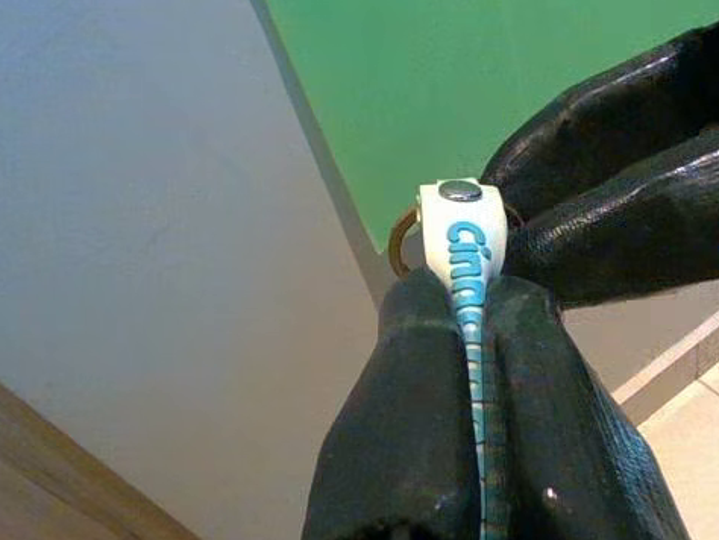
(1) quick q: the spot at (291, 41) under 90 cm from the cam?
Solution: yes
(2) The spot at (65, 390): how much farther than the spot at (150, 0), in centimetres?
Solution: 12.0 cm
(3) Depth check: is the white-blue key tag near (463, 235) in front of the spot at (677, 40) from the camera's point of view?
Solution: yes
